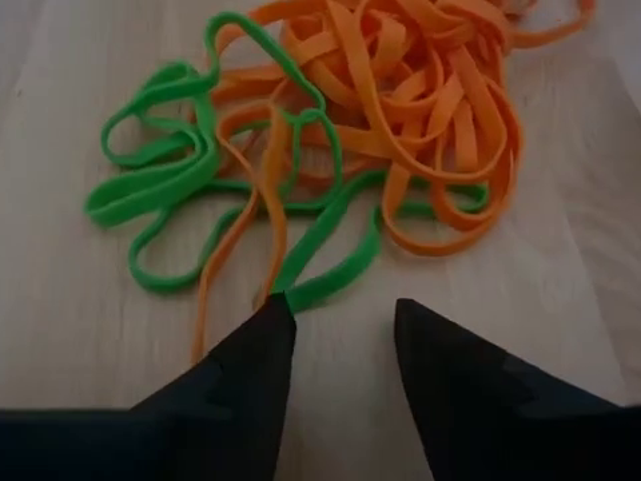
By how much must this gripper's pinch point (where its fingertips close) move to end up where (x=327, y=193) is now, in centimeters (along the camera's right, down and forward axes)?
(-0.5, -3.3, 1.0)

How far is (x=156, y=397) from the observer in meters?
0.061

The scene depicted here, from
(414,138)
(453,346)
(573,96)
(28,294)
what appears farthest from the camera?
(573,96)

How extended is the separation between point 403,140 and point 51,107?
104mm

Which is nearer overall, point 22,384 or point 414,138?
point 22,384

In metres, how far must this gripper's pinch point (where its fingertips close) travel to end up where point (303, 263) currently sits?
0.018

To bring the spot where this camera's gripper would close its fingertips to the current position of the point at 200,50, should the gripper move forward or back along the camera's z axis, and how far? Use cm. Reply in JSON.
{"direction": "forward", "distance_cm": 3.2}

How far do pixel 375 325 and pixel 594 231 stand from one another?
71 millimetres

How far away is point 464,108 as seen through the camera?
0.127m

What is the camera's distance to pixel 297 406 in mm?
96

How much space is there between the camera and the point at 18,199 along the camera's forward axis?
4.36 inches

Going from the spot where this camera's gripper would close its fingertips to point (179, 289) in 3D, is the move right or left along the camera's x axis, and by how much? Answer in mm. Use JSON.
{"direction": "left", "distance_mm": 41}

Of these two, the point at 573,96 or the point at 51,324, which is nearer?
the point at 51,324

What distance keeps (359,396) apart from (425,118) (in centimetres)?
7.8

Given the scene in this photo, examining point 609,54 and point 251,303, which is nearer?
point 251,303

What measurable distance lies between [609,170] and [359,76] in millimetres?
84

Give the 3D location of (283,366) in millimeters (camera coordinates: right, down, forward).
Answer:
(-8, 26, 90)

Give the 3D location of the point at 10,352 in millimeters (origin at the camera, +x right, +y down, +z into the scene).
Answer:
(-70, 25, 94)

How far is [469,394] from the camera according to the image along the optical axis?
70mm

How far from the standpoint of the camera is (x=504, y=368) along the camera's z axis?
0.071 metres

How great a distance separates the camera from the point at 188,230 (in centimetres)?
11.3

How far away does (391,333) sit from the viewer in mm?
105

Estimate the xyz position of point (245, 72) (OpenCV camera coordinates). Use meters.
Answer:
(-0.023, -0.051, 0.130)

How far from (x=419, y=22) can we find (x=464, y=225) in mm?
62

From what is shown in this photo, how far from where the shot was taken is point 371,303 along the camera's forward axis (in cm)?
10.8

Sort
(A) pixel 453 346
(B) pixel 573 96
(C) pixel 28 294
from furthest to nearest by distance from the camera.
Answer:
(B) pixel 573 96 > (C) pixel 28 294 > (A) pixel 453 346

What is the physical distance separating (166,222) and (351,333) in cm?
5.6
